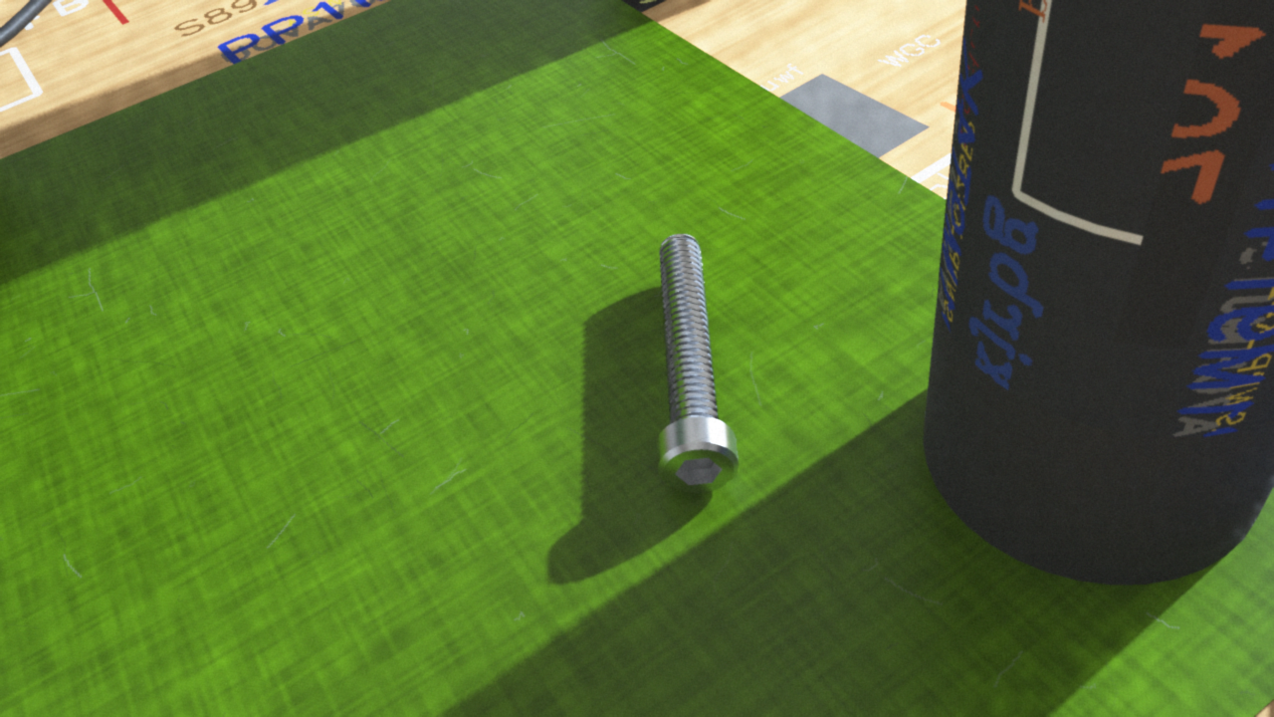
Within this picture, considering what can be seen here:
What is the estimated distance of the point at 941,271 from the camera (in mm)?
164

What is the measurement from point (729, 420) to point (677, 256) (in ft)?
0.139

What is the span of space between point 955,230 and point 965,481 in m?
0.049

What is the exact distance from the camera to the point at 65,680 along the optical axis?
0.187 m

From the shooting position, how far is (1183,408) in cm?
13.8

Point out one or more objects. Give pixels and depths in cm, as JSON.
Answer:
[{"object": "bolt", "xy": [692, 395], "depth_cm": 19.9}]

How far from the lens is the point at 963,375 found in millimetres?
162

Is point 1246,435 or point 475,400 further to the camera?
point 475,400

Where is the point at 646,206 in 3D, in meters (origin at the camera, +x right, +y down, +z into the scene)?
(0.002, -0.040, 0.263)

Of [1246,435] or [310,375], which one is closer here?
[1246,435]

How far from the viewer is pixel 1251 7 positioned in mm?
98

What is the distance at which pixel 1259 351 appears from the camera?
0.426 feet

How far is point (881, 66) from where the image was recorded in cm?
29.5

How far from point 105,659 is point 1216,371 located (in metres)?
0.194

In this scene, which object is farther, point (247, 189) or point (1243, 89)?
point (247, 189)

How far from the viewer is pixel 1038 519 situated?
0.546 ft

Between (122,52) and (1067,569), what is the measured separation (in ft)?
1.204

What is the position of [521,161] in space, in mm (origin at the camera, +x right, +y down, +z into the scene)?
(-33, -56, 285)
